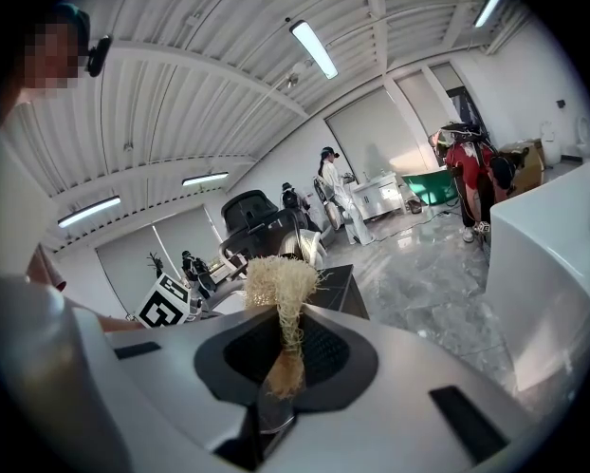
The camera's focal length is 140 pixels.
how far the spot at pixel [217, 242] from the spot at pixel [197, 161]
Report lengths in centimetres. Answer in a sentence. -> The actual distance between the spot at pixel [217, 242] and the spot at pixel [197, 161] is close to 260 cm.
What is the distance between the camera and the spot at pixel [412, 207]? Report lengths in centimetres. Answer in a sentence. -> Seen from the camera, the spot at pixel [412, 207] lies at a depth of 209 cm.
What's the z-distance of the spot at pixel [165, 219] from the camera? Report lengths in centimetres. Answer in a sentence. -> The spot at pixel [165, 219] lies at roughly 330 cm from the camera.
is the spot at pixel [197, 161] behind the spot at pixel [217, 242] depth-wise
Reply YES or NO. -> NO.
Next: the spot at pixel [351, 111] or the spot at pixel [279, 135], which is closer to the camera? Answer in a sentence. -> For the spot at pixel [351, 111] versus the spot at pixel [279, 135], closer to the camera is the spot at pixel [351, 111].
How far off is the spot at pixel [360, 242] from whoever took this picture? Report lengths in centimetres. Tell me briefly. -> The spot at pixel [360, 242] sits 217 cm from the camera.
